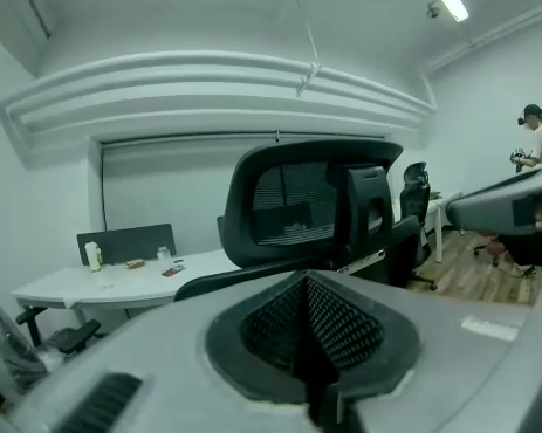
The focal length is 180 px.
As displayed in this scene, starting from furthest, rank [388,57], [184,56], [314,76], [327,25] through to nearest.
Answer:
1. [388,57]
2. [327,25]
3. [314,76]
4. [184,56]

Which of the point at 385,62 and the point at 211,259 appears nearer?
the point at 211,259

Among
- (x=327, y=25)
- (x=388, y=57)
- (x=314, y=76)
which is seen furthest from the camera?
(x=388, y=57)

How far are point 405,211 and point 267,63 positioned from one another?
143.9 centimetres

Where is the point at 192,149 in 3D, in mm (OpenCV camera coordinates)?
(-726, -588, 1489)

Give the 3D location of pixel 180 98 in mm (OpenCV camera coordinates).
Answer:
(-749, -897, 1162)

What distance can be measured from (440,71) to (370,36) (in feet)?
4.452

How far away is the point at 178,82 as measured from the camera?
95.5 cm

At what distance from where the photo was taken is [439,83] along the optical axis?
1482 millimetres

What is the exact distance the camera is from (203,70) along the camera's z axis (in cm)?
95.3

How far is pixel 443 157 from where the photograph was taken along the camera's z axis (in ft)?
6.065

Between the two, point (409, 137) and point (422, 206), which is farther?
point (409, 137)

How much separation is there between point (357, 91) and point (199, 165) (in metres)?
1.663

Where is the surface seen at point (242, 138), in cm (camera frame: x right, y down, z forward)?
(-28.7, -74.4, 160.6)

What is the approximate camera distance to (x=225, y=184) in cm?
158.3

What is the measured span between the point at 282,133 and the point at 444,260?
7.687ft

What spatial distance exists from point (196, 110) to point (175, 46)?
737 millimetres

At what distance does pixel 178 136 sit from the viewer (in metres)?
1.421

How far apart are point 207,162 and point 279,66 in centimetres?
100.1

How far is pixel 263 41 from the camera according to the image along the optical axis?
1.330 metres

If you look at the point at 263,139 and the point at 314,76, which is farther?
the point at 263,139

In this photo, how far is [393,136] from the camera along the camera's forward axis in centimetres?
190.3

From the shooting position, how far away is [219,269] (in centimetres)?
92.8
